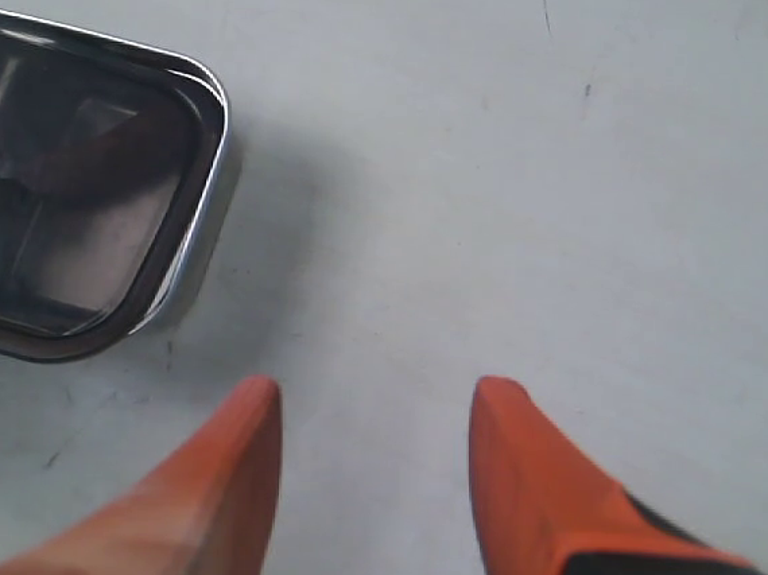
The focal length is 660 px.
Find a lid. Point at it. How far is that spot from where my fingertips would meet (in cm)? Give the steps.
Where the fingertips would meet: pixel (379, 426), depth ≈ 12.0 cm
Lid: pixel (35, 331), depth ≈ 31.5 cm
Ahead = object depth - fingertip depth = 31.5 - 12.0 = 19.5 cm
Right of the fingertips ≈ -16.2 cm
Down from the fingertips ≈ 0.6 cm
Total distance = sqrt(ahead^2 + right^2 + down^2) = sqrt(19.5^2 + (-16.2)^2 + 0.6^2) = 25.4 cm
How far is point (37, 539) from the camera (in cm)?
33.4
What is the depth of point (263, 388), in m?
0.11
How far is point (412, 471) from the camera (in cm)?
32.9
